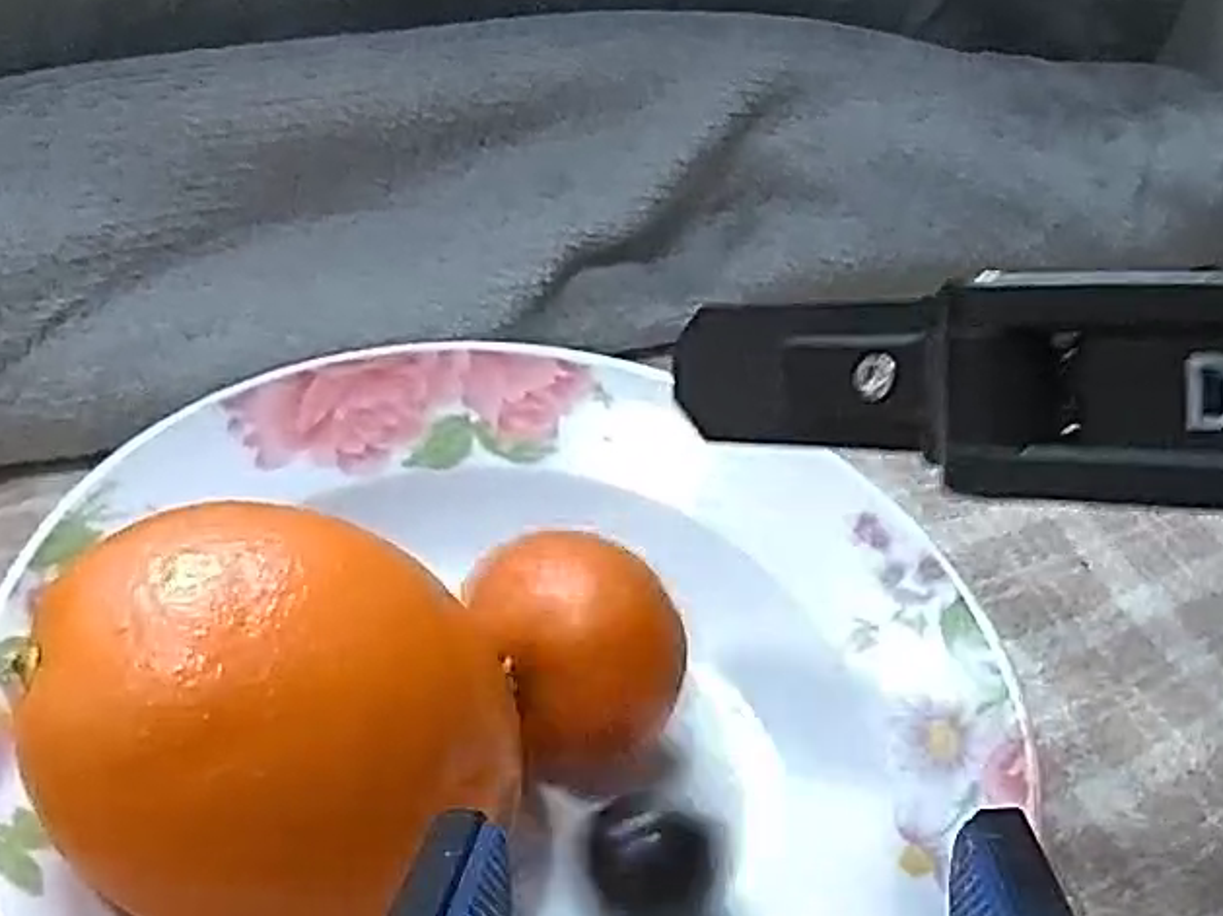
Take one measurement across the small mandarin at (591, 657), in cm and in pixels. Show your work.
Physical span: about 4.3 cm
Edges: (543, 529), (633, 769)
Span in pixels = sqrt((633 - 543)^2 + (769 - 529)^2) = 256 px
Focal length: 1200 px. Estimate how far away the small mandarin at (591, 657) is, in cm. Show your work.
Distance = focal length * physical span / span in pixels = 1200 * 4.3 / 256 = 20.2 cm
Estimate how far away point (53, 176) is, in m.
0.222
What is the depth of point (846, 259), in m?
0.329
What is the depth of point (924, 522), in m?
0.293
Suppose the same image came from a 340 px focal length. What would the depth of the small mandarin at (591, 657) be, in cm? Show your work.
Distance = focal length * physical span / span in pixels = 340 * 4.3 / 256 = 5.7 cm
